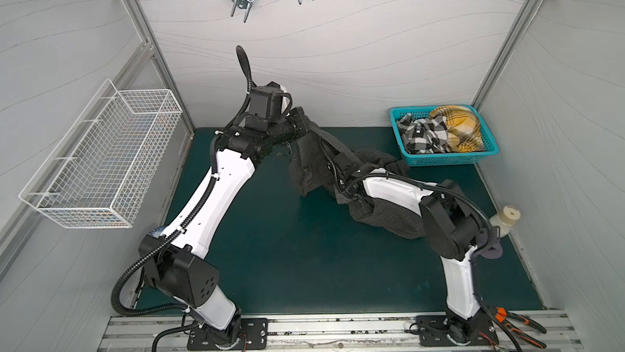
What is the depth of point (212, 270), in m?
0.47
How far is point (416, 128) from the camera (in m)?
1.11
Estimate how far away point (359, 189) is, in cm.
72.8
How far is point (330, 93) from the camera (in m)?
1.17
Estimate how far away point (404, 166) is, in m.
1.05
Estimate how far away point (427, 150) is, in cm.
106.3
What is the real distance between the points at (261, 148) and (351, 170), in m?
0.32
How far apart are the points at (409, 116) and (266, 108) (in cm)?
79.6
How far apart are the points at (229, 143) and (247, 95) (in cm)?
10.5
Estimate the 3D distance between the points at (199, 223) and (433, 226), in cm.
41.1
